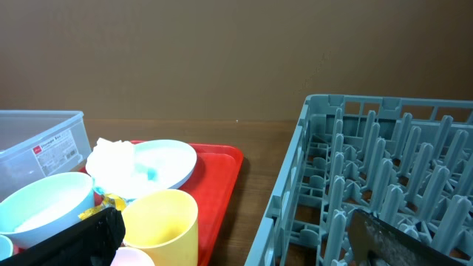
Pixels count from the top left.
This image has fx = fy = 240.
Q: Give me the side offset to the yellow cup at pixel column 161, row 220, measured from the fingertips.
A: Left by 3.3 inches
Q: How far to go forward till I'm level with the yellow cup at pixel column 161, row 220?
A: 5.3 inches
Q: how far is the hand from the grey rack at pixel column 384, row 162 at the finger tips
A: 10.0 inches
Q: Measure the gap from the fingertips to the red tray at pixel column 219, row 174.
A: 13.2 inches
Q: wrist view, how much up or down to line the jaws with the yellow cup at pixel column 161, row 220?
A: Down by 5.3 inches
